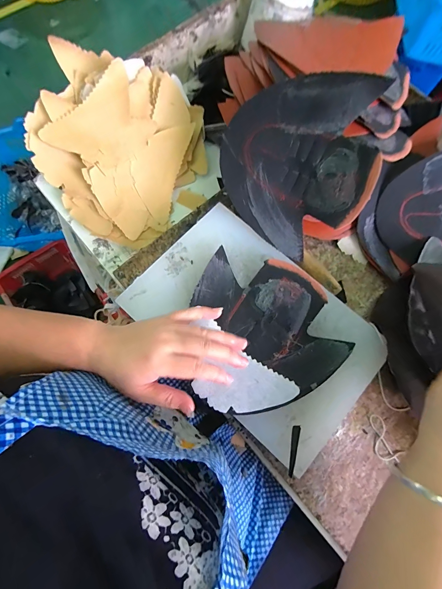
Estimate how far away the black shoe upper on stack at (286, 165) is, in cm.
34.6
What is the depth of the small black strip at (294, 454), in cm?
32.3
